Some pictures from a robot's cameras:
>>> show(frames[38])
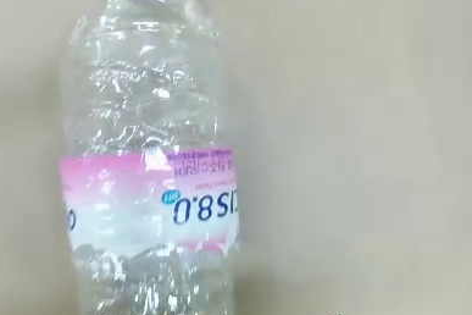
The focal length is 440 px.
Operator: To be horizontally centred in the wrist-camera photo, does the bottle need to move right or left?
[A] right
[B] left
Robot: A
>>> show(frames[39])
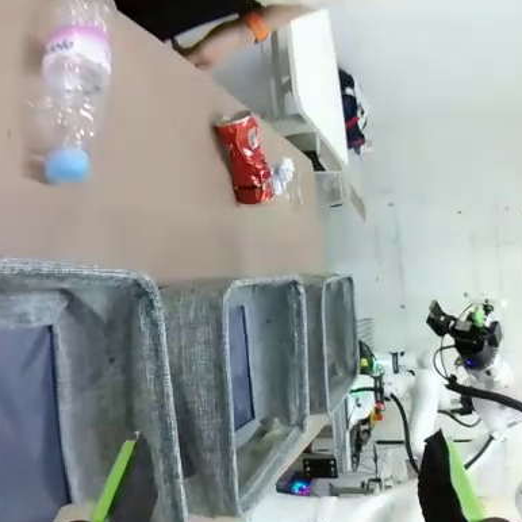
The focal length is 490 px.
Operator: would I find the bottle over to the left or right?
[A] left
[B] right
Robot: A
